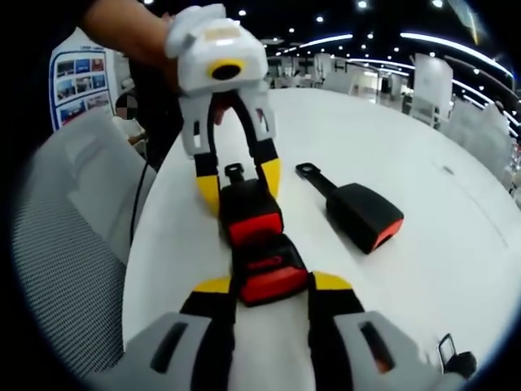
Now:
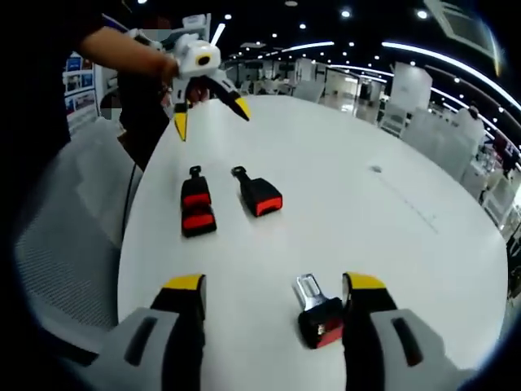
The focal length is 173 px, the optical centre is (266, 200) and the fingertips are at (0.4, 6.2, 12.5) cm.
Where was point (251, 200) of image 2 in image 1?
[361, 226]
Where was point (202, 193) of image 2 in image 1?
[267, 213]
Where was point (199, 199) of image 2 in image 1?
[264, 225]
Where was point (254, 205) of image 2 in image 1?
[371, 236]
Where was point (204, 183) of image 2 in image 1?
[266, 194]
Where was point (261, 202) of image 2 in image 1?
[382, 231]
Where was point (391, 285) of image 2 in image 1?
out of view
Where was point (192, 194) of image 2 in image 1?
[250, 215]
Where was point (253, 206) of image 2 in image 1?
[367, 235]
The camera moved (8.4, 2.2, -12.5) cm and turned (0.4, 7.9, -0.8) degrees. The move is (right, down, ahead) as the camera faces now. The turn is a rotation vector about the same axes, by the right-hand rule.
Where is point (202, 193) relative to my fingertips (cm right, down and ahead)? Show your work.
Match in image 1: (267, 213)
Lens distortion: too large to triangulate
Depth ≈ 26.0 cm
Right of the camera ≈ -10.2 cm
Down from the camera ≈ -1.0 cm
Offset = (right, down, depth) - fingertips = (-10.2, -1.0, 26.0) - (0.4, 6.2, 12.5) = (-10.6, -7.2, 13.5) cm
Between the fingers? no
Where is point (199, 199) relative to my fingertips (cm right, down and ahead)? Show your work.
Match in image 1: (264, 225)
Lens distortion: too large to triangulate
Depth ≈ 25.6 cm
Right of the camera ≈ -10.6 cm
Down from the camera ≈ 0.0 cm
Offset = (right, down, depth) - fingertips = (-10.6, 0.0, 25.6) - (0.4, 6.2, 12.5) = (-11.0, -6.2, 13.1) cm
Between the fingers? no
